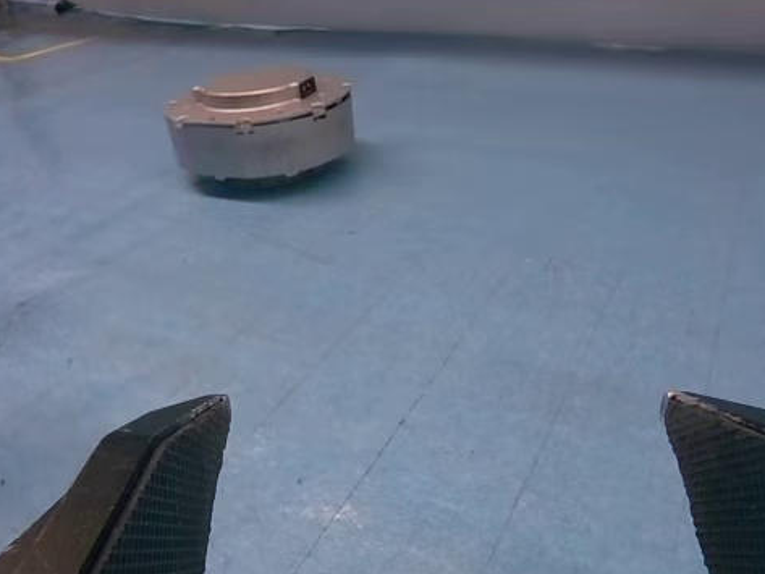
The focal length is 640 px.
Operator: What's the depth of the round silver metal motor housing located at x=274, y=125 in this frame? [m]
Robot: 0.318 meters.
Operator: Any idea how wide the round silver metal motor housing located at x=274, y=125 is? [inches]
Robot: 2.4 inches.
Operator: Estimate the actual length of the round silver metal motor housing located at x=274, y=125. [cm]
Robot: 9.6 centimeters.
